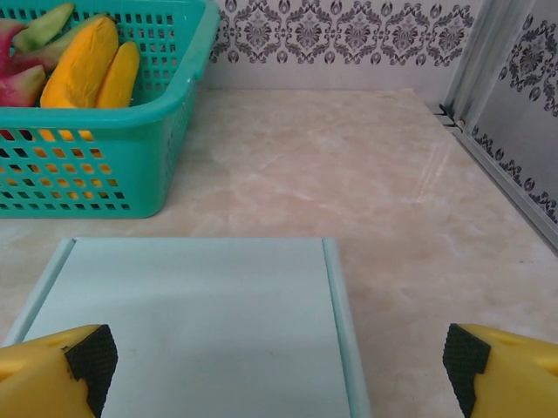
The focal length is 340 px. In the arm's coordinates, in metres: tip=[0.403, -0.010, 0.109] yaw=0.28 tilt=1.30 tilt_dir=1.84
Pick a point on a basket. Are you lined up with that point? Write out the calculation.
Basket: at (74, 163)
Where the gripper would land if lowered vertically: (276, 414)
Gap right in the picture ≈ -0.124 m
Gap up in the picture ≈ 0.127 m
Picture right, in the arm's axes = (cos(yaw), sin(yaw)) = (cos(0.28), sin(0.28)) = (0.961, 0.276)
Picture up, in the arm's axes = (-sin(yaw), cos(yaw)) = (-0.276, 0.961)
Move = gap right * picture right + gap up * picture up = -0.124 * (0.961, 0.276) + 0.127 * (-0.276, 0.961) = (-0.154, 0.088) m
Goal = tip + move = (0.403, -0.010) + (-0.154, 0.088) = (0.249, 0.078) m
Distance to move = sqrt((-0.154)^2 + 0.088^2) = 0.177 m
Lined up (within 0.02 m)? 0.177 >= 0.02, so no
